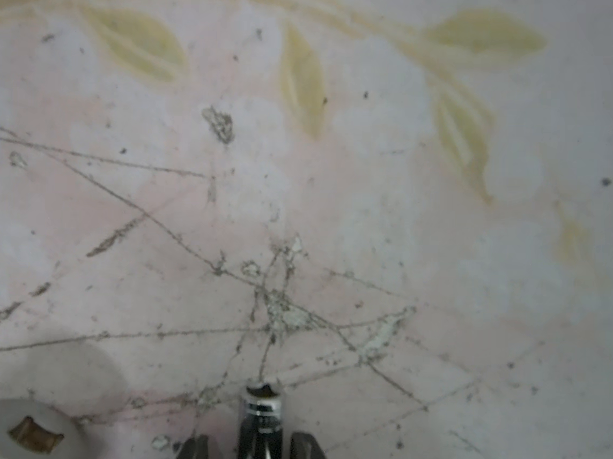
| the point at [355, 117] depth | 10 cm |
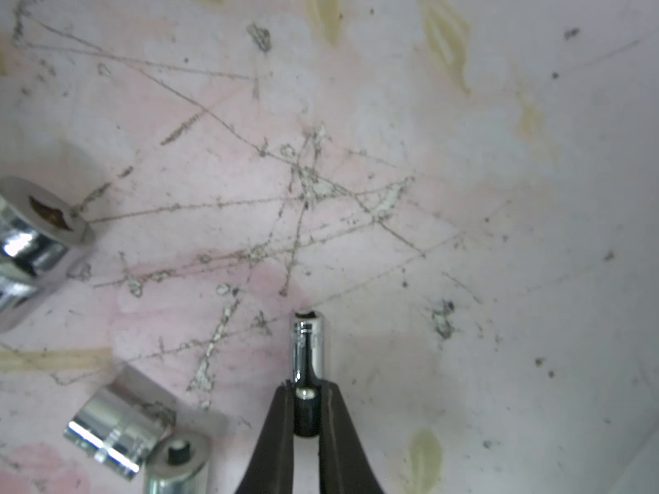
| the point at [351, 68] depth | 9 cm |
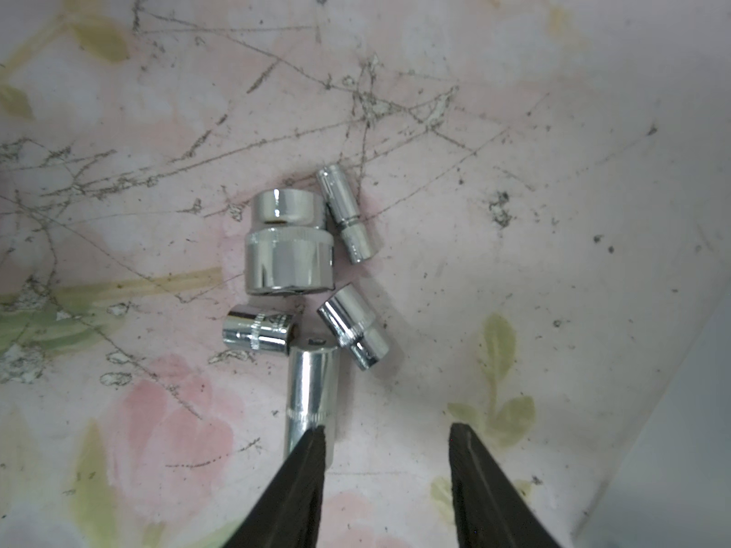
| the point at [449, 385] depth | 13 cm |
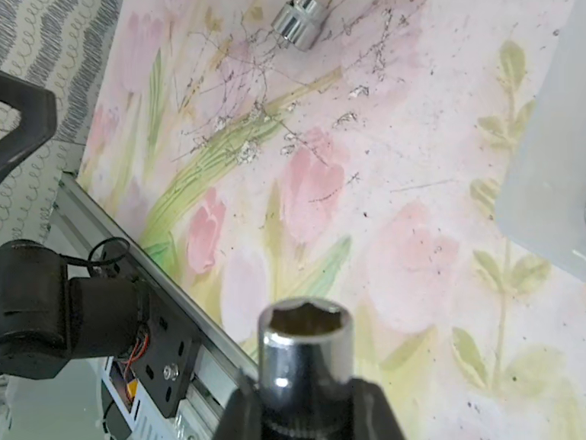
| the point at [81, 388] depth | 57 cm |
